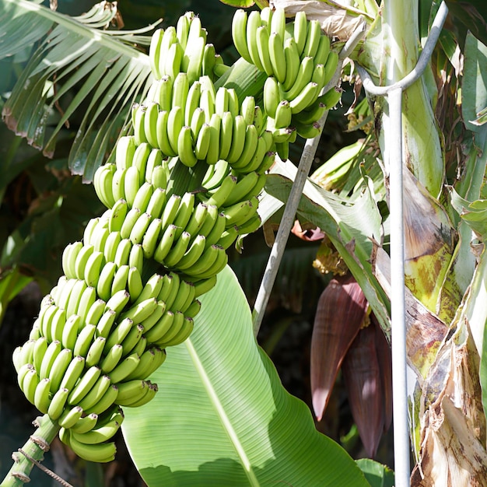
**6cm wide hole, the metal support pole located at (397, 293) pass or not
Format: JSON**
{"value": true}

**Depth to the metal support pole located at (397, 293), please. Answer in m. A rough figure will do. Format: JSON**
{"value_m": 1.88}

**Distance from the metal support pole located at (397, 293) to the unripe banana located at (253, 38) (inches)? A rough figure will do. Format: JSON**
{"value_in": 25}

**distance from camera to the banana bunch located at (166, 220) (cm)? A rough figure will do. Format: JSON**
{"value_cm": 186}

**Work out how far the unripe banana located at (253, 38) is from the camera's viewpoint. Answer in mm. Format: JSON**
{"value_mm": 1962}

